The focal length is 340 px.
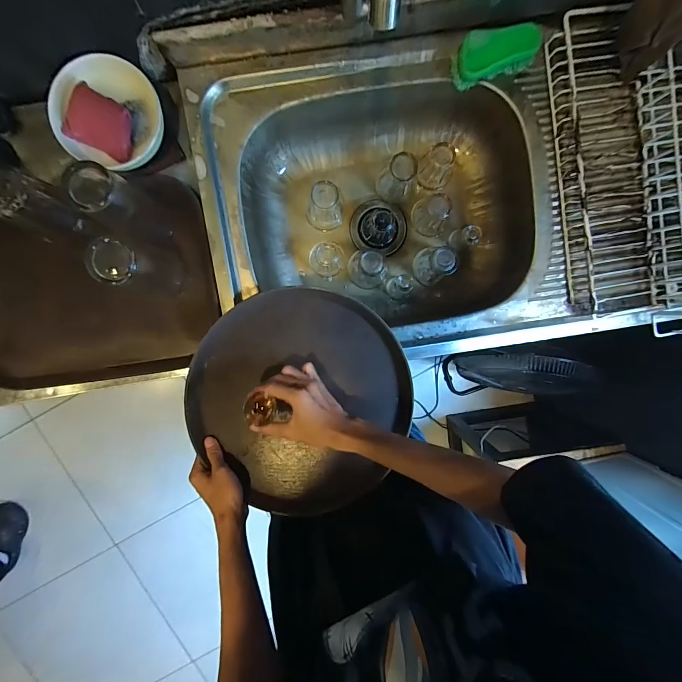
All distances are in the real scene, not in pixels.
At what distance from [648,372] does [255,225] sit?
3.003 ft

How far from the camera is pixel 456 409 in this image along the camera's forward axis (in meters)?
1.347

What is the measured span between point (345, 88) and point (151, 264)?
0.413 metres

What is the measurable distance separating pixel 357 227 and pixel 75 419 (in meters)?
1.515

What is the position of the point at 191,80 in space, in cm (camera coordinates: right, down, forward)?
(-22.5, -39.1, 50.6)

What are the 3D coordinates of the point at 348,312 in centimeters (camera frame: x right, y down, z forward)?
(1.2, -4.6, 53.5)

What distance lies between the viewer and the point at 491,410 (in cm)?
134.3

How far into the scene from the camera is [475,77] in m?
0.493

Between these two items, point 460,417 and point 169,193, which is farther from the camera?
point 460,417

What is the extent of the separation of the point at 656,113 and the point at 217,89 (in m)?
0.640

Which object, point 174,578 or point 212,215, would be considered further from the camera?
point 174,578

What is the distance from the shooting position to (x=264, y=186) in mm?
609

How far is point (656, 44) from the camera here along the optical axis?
43.2 centimetres

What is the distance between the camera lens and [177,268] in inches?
22.12

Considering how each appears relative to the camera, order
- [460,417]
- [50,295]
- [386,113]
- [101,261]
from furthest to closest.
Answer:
[460,417] > [386,113] > [50,295] > [101,261]

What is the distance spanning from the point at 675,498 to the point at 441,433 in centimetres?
68.6

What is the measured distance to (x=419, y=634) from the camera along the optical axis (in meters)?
0.236

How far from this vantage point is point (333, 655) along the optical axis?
0.986ft

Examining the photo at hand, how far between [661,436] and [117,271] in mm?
1129

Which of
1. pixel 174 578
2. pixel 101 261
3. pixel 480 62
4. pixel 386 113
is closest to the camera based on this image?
pixel 101 261

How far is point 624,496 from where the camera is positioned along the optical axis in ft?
2.565

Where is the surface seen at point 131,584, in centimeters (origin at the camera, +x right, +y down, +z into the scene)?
(-95.3, 110.9, 153.0)

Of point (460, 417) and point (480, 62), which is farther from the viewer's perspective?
point (460, 417)
